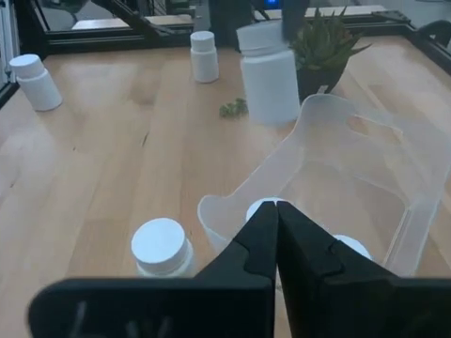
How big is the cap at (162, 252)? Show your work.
True span ≈ 3.8 cm
Endpoints: (149, 222), (171, 272)
Apparent span = sqrt((171 - 149)^2 + (272 - 222)^2) = 55 px
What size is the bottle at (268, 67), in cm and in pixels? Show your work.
True span ≈ 7.2 cm
Endpoints: (263, 22), (275, 125)
Apparent span = sqrt((275 - 263)^2 + (125 - 22)^2) = 104 px
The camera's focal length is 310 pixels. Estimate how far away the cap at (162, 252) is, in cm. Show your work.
Depth = focal length * true span / apparent span = 310 * 3.8 / 55 = 21.4 cm
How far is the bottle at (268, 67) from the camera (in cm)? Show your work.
Depth = focal length * true span / apparent span = 310 * 7.2 / 104 = 21.5 cm
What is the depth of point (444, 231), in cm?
28.6
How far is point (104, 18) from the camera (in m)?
0.675
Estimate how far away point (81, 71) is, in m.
0.536
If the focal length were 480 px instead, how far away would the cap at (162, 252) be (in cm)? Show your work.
Depth = focal length * true span / apparent span = 480 * 3.8 / 55 = 33.2 cm
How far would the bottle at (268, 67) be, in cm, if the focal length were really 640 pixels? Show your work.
Depth = focal length * true span / apparent span = 640 * 7.2 / 104 = 44.3 cm
